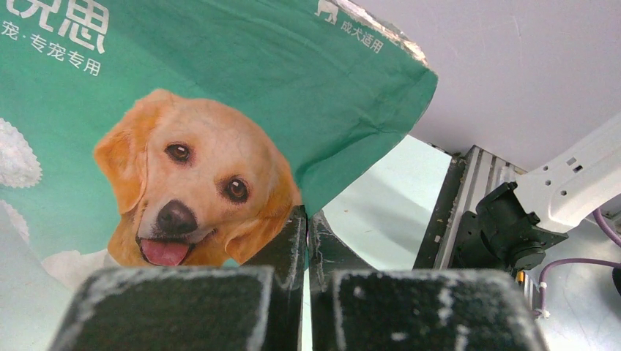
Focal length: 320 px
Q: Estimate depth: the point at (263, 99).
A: 4.9 inches
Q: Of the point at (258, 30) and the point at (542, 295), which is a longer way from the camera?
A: the point at (542, 295)
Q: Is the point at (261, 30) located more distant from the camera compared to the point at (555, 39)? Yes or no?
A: no
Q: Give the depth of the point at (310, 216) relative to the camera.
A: 5.1 inches
